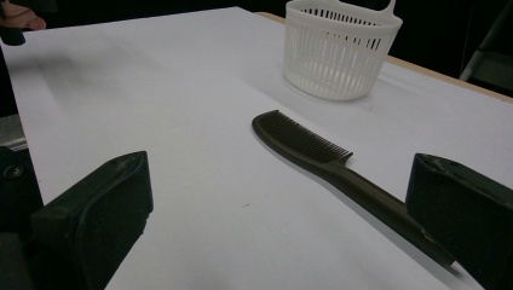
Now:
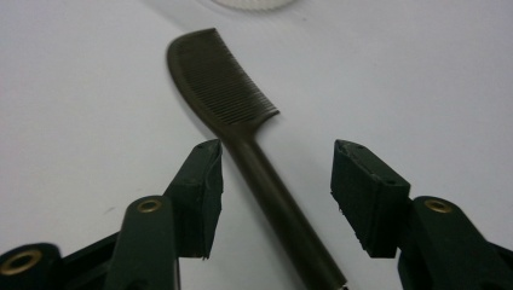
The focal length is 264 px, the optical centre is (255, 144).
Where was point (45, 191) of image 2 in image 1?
[200, 187]
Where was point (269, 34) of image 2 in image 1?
[347, 114]
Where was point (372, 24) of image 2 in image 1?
[422, 116]
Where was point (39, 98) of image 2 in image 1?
[192, 134]
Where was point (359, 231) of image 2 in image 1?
on the gripper
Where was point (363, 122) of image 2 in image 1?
hidden
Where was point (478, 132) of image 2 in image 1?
out of view
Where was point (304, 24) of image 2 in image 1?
[371, 111]
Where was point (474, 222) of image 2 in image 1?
out of view
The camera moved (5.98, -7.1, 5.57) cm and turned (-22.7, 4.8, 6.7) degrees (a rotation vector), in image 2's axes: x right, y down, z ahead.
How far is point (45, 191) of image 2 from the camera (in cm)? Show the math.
Same point in image 1: (200, 187)
Lens distortion: small
Corrected for the turn = (200, 187) rotated by (22.7, -4.8, -6.7) degrees = (175, 89)
Disparity in x = 175 - 45 = 130 px
Pixels from centre = 175 - 255 = -80 px
Depth = (focal length · move right - pixels from centre · move ahead) / disparity = (264 · 5.98 - (-80) · 5.57) / 130 = (1578.72 - (-445.6)) / 130 = 2024.32 / 130 = 15.6 cm
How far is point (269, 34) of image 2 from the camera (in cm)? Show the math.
Same point in image 1: (347, 114)
Lens distortion: small
Corrected for the turn = (347, 114) rotated by (22.7, -4.8, -6.7) degrees = (323, -12)
Disparity in x = 323 - 269 = 54 px
Pixels from centre = 323 - 255 = 68 px
Depth = (focal length · move right - pixels from centre · move ahead) / disparity = (264 · 5.98 - 68 · 5.57) / 54 = (1578.72 - 378.76) / 54 = 1199.96 / 54 = 22.2 cm
